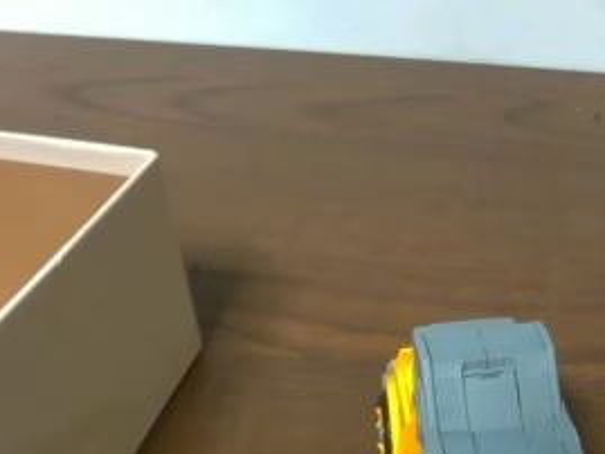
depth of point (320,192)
17.7 inches
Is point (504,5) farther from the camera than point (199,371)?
Yes
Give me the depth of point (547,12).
21.9 inches
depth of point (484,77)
22.5 inches
